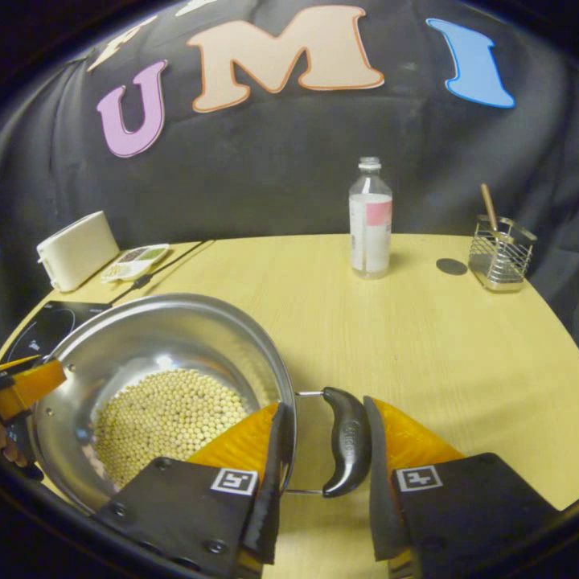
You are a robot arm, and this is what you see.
Can I get the width of the bottle at <368, 191> (millimeters)? Reply in plain English. -> Maybe 60 mm.
At what distance from the camera does the bottle at <368, 191> appear (millimeters)? Reply in plain English. -> Its depth is about 323 mm.
